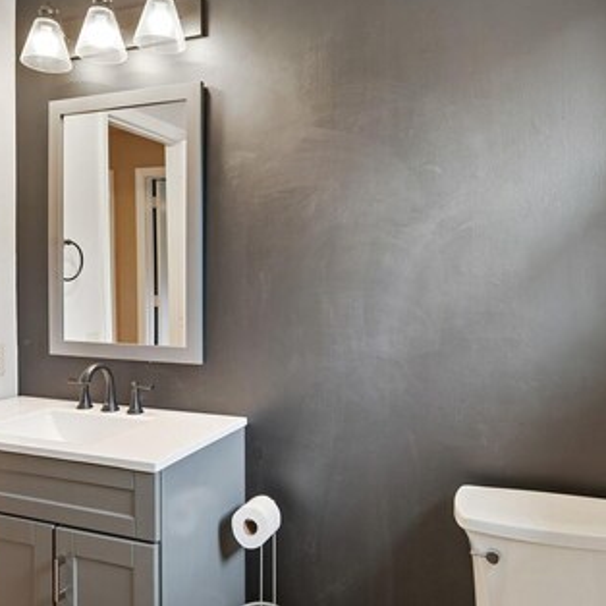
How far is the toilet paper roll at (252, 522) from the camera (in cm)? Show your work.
Edge pixels: (235, 541), (276, 503)
Actual size ≈ 15.5 cm
Apparent size = √((276 - 235)² + (541 - 503)²) = 56 px
Focal length ≈ 570 px
Depth = focal length × actual size / apparent size = 570 × 15.5 / 56 = 157.8 cm
